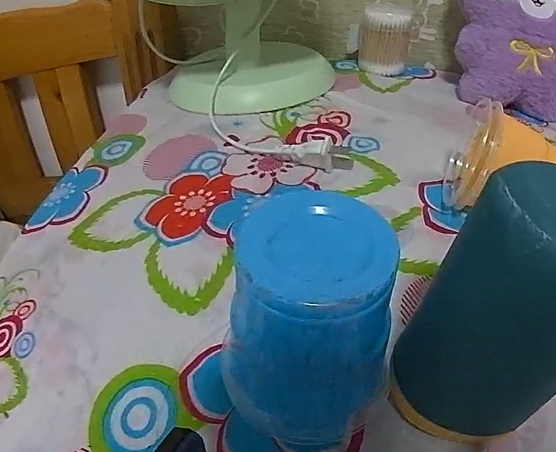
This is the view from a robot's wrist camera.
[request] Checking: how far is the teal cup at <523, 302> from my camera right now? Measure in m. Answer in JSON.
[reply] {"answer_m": 0.100}
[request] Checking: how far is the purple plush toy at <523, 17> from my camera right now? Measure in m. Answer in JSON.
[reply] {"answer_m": 0.343}
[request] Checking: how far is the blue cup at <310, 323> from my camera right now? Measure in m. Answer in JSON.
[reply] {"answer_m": 0.126}
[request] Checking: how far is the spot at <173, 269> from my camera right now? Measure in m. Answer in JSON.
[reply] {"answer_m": 0.248}
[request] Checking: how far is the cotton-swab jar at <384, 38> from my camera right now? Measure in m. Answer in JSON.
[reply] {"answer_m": 0.439}
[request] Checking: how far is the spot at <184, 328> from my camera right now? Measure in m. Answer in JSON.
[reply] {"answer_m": 0.216}
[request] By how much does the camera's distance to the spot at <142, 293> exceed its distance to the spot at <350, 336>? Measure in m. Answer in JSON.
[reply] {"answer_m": 0.103}
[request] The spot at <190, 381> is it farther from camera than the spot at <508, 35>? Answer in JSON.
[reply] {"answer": false}
